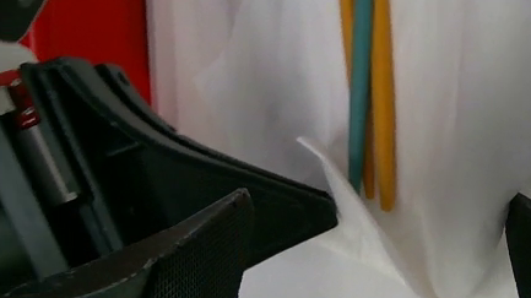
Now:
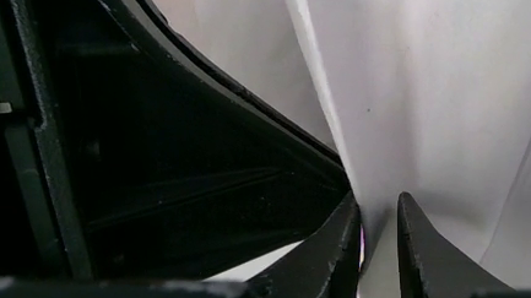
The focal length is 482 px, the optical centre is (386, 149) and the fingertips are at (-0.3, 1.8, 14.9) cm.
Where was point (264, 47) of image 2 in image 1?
[257, 124]
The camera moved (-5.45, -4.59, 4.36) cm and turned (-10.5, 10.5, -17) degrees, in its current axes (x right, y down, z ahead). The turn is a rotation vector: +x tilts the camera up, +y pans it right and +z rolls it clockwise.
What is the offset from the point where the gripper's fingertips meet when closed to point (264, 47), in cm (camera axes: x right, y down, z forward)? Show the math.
Match in image 1: (257, 124)
Lens distortion: small
With the camera's turn undone = (257, 124) rotated by (10.5, -10.5, 17) degrees = (179, -25)
Disparity in x = 179 − 264 = -85 px
Pixels from centre = 179 − 386 = -207 px
Depth = (focal length × move right − pixels from centre × move ahead) ÷ disparity = (482 × (-5.45) − (-207) × 4.36) ÷ (-85) = (-2626.9 − (-902.52)) ÷ (-85) = -1724.38 ÷ (-85) = 20.3 cm
Right of the camera = (x − centre x) × depth ÷ focal length = (264 − 386) × 20.3 ÷ 482 = -5.1 cm
Down from the camera = (y − centre y) × depth ÷ focal length = (47 − 149) × 20.3 ÷ 482 = -4.3 cm
From the fingertips = (right, down, depth) − fingertips = (-5.1, -4.3, 20.3) − (-0.3, 1.8, 14.9) = (-4.8, -6.1, 5.4) cm
If I closed now, would that point be between the fingertips? no
